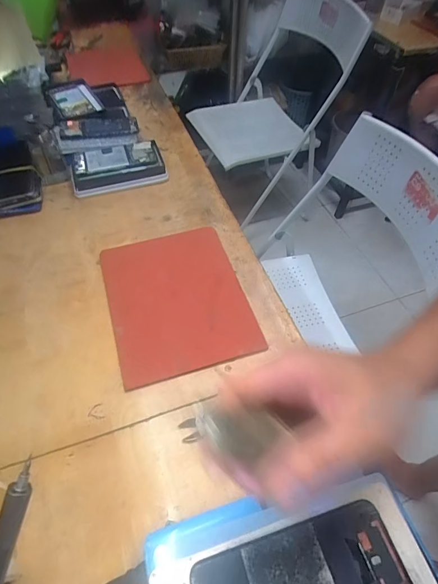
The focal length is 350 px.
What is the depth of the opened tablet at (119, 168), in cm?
70.2
